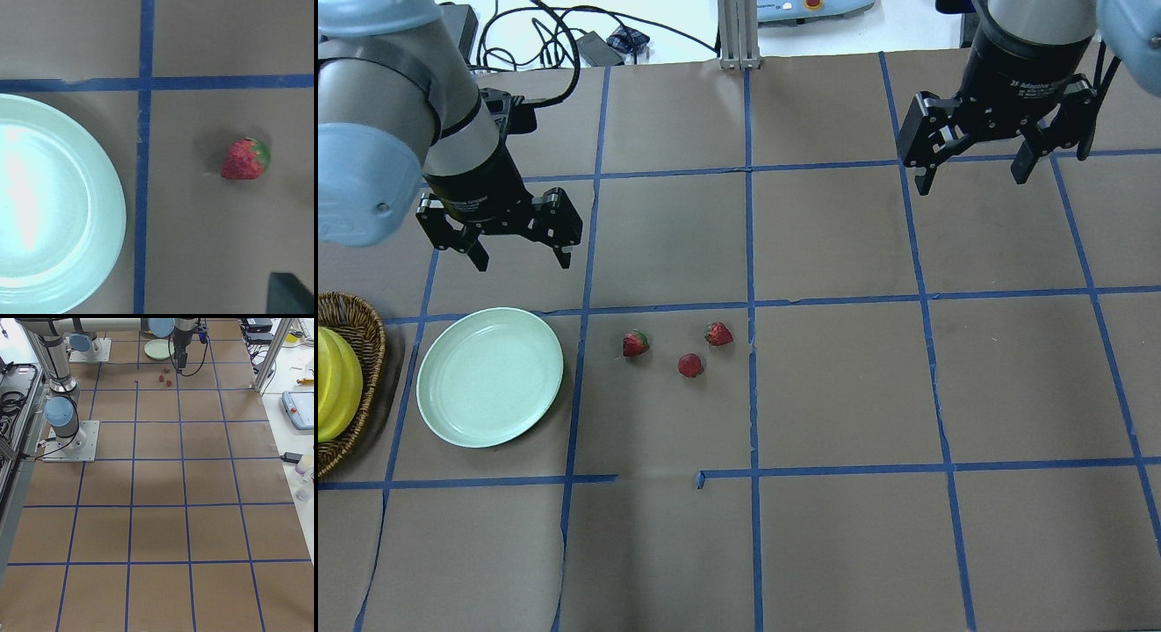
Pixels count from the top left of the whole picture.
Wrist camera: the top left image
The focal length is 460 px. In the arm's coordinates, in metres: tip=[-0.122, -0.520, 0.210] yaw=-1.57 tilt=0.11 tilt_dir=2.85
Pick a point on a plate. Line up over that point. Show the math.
Plate: pixel (2, 205)
Going straight down, the gripper lands at: (125, 143)
Gap right in the image ≈ -0.099 m
Gap up in the image ≈ -0.050 m
Image right, in the arm's axes = (cos(yaw), sin(yaw)) = (cos(-1.57), sin(-1.57)) = (0.001, -1.000)
Image up, in the arm's axes = (-sin(yaw), cos(yaw)) = (1.000, 0.001)
Move = gap right · image right + gap up · image up = -0.099 · (0.001, -1.000) + (-0.050) · (1.000, 0.001) = (-0.050, 0.099) m
New position = tip + move = (-0.122, -0.520) + (-0.050, 0.099) = (-0.172, -0.421) m
Length of the move = √((-0.050)² + 0.099²) = 0.111 m
Lined up already (within 0.02 m)? 0.111 ≥ 0.02, so no
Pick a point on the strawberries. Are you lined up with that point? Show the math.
Strawberries: pixel (246, 159)
Going straight down, the gripper lands at: (125, 143)
Gap right in the image ≈ 0.088 m
Gap up in the image ≈ -0.006 m
Image right, in the arm's axes = (cos(yaw), sin(yaw)) = (cos(-1.57), sin(-1.57)) = (0.001, -1.000)
Image up, in the arm's axes = (-sin(yaw), cos(yaw)) = (1.000, 0.001)
Move = gap right · image right + gap up · image up = 0.088 · (0.001, -1.000) + (-0.006) · (1.000, 0.001) = (-0.006, -0.088) m
New position = tip + move = (-0.122, -0.520) + (-0.006, -0.088) = (-0.128, -0.608) m
Length of the move = √((-0.006)² + (-0.088)²) = 0.088 m
Lined up (within 0.02 m)? 0.088 ≥ 0.02, so no
